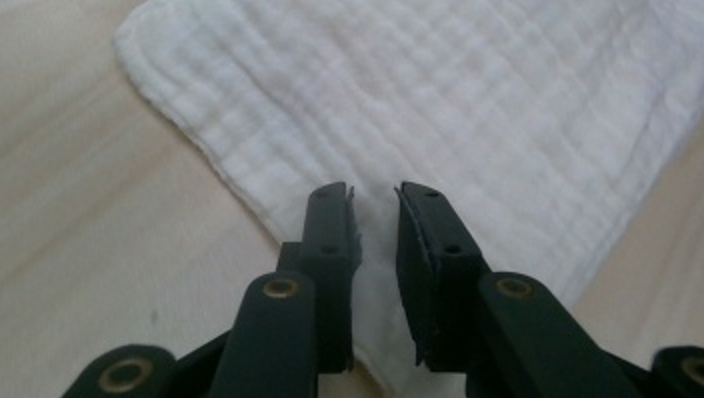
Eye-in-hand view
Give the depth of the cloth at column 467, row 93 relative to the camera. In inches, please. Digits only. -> 5.2
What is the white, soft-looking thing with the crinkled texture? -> It is a piece of cloth.
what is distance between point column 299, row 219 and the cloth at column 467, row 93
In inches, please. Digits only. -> 2.7
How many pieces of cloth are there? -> There is one piece of cloth.
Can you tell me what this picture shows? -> A black two-fingered gripper is positioned over a white quilted-looking cloth lying on a light wooden surface.
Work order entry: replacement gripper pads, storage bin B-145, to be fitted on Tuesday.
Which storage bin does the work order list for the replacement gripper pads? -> Bin B-145
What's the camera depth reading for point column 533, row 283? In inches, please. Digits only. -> 2.8
